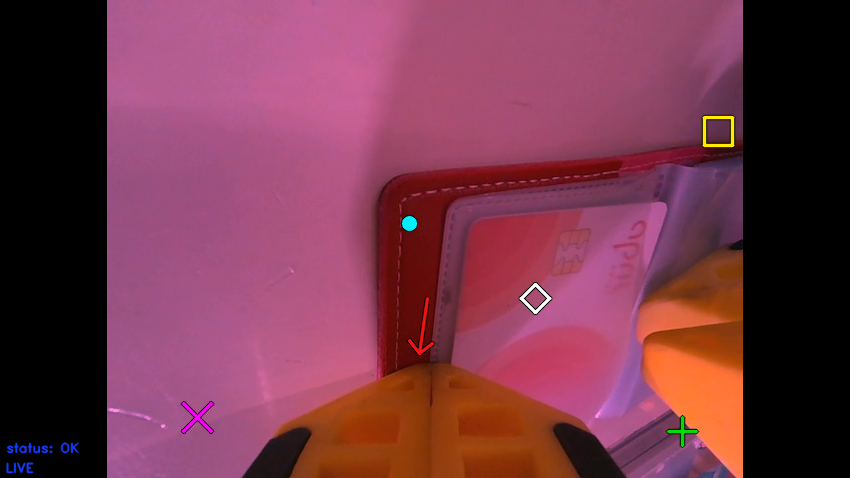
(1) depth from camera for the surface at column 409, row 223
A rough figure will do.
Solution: It's 71 millimeters away.
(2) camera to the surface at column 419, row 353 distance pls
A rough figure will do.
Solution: About 86 millimeters.
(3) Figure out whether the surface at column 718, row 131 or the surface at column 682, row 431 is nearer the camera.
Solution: The surface at column 718, row 131 is closer to the camera.
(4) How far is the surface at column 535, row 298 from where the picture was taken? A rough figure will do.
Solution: Estimated at 95 millimeters.
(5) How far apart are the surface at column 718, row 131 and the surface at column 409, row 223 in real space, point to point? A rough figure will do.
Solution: approx 105 millimeters
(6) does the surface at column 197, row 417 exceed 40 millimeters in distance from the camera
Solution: Yes
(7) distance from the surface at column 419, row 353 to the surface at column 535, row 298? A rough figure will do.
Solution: 31 millimeters or so.
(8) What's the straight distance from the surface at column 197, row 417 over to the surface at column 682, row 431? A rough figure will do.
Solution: It's about 303 millimeters.
